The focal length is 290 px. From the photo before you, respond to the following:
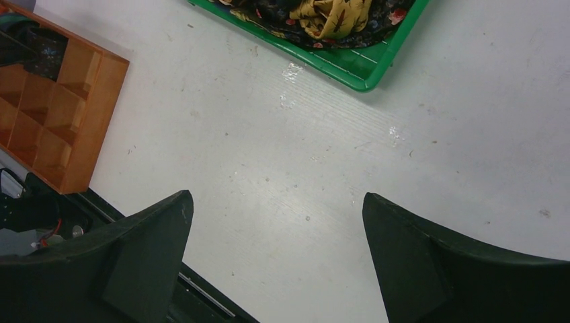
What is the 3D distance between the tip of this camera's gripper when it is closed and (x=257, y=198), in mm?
281

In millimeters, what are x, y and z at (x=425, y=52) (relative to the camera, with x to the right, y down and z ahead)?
(170, -129, 344)

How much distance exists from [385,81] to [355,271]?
0.24 m

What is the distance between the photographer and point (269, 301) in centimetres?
42.2

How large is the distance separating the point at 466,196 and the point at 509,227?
0.05 m

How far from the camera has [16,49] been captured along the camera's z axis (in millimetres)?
451

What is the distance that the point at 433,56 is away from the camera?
0.34 meters

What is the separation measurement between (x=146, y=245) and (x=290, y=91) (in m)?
0.34

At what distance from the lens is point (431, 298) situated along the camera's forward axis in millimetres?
80

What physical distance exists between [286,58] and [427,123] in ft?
0.67

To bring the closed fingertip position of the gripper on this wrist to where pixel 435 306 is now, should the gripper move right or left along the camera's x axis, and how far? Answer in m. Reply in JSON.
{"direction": "right", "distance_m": 0.044}

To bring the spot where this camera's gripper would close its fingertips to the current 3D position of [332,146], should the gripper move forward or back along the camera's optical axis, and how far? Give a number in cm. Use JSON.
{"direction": "forward", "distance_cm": 23.6}

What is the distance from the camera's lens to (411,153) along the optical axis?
13.85 inches

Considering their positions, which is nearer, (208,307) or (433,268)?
(433,268)

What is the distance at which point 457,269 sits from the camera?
69 millimetres

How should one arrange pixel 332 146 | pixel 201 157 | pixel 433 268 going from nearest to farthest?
1. pixel 433 268
2. pixel 332 146
3. pixel 201 157

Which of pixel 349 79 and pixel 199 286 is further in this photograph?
pixel 199 286

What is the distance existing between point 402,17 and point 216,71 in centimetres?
26.7

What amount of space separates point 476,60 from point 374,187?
184mm

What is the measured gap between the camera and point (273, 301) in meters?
0.42

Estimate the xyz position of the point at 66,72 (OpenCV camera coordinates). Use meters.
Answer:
(-0.378, -0.155, 0.505)

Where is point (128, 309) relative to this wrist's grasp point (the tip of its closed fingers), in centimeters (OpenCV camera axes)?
(-4.3, 2.5, -6.5)

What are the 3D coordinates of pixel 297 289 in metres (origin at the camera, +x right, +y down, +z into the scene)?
(0.020, 0.178, 0.406)

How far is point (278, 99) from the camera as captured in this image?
1.349ft

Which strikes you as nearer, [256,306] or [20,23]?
[256,306]

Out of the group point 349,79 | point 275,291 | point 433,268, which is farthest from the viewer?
point 275,291

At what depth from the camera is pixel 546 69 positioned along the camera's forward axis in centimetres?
30.4
